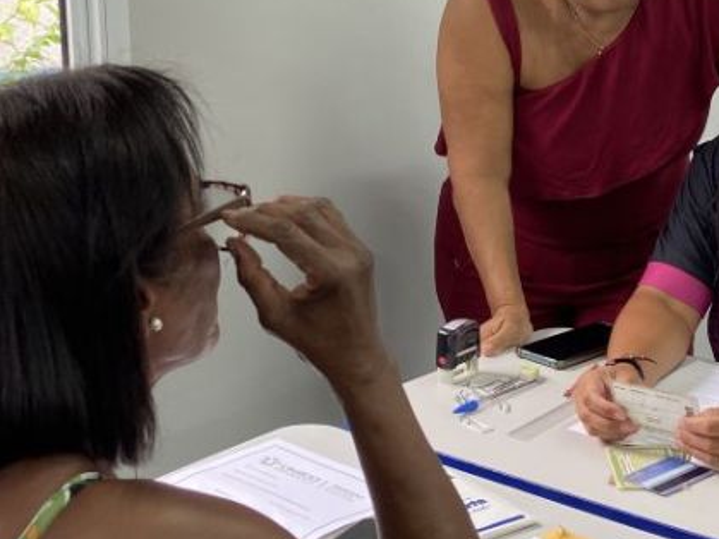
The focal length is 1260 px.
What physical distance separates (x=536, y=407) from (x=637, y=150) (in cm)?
62

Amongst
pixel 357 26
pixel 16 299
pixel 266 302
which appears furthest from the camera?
pixel 357 26

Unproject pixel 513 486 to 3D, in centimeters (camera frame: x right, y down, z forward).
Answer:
(18, 26, 149)

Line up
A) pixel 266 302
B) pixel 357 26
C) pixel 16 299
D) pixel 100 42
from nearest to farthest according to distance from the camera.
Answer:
pixel 16 299, pixel 266 302, pixel 100 42, pixel 357 26

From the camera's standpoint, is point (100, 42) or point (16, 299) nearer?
point (16, 299)

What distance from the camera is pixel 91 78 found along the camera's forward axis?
87 centimetres

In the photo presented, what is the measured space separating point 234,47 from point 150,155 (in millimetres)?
1440

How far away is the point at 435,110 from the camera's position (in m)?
2.68

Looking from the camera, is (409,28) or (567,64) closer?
(567,64)

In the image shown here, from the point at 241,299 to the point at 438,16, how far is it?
767 millimetres

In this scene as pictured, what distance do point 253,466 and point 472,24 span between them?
890 millimetres

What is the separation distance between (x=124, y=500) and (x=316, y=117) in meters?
1.69

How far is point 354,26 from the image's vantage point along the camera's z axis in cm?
246

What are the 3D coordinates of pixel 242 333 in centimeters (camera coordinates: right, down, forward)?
(-22, 12, 236)

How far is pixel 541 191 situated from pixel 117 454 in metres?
1.40

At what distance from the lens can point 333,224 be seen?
3.09 feet

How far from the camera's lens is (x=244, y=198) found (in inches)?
36.4

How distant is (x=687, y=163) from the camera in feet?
7.28

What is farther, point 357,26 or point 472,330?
point 357,26

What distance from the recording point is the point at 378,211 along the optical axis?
8.51 feet

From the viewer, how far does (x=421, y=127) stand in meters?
2.66

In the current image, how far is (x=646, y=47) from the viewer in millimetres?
2081

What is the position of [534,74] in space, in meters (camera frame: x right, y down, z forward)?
(0.29, -0.32, 2.09)
